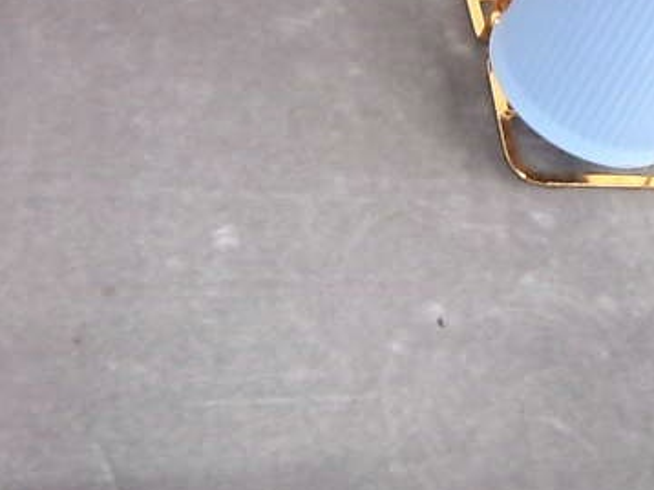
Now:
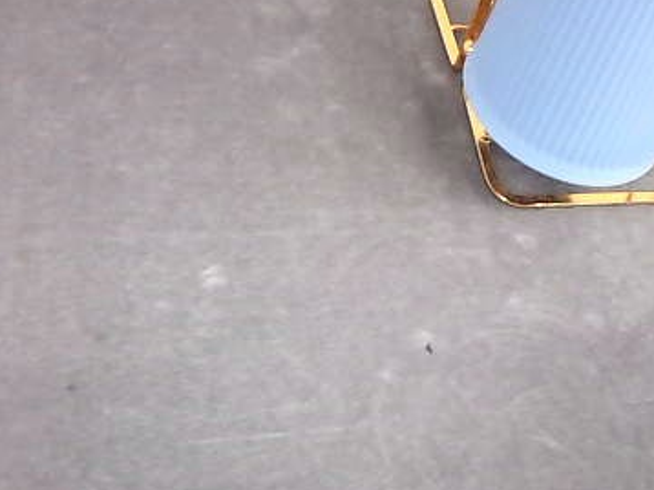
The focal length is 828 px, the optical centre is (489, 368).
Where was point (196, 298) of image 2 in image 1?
[208, 258]
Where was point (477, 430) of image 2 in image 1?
[485, 407]
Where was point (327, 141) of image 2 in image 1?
[347, 106]
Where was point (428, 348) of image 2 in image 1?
[440, 322]
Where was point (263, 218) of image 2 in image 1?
[279, 180]
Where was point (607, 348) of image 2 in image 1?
[619, 332]
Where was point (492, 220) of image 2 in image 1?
[510, 196]
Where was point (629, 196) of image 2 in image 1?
[648, 180]
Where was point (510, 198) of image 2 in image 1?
[529, 175]
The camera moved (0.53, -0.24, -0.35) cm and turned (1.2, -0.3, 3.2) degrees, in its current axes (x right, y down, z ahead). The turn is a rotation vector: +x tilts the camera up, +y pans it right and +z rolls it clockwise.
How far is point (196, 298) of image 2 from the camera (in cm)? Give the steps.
Match in image 1: (208, 258)
Lens distortion: small
With the camera's turn undone = (208, 258) rotated by (-1.2, 0.3, -3.2) degrees = (208, 291)
Shift in x = 208 - 196 = 12 px
Pixels from centre = 208 - 489 = -281 px
Depth = (focal length · move right - pixels from centre · move ahead) / shift = (828 · 0.53 - (-281) · (-0.35)) / 12 = (438.84 - 98.35) / 12 = 340.49 / 12 = 28.4 cm
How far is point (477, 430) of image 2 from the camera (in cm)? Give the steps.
Match in image 1: (485, 407)
Lens distortion: small
With the camera's turn undone = (485, 407) rotated by (-1.2, 0.3, -3.2) degrees = (492, 424)
Shift in x = 492 - 477 = 15 px
Pixels from centre = 492 - 489 = 3 px
Depth = (focal length · move right - pixels from centre · move ahead) / shift = (828 · 0.53 - 3 · (-0.35)) / 15 = (438.84 - (-1.05)) / 15 = 439.89 / 15 = 29.3 cm
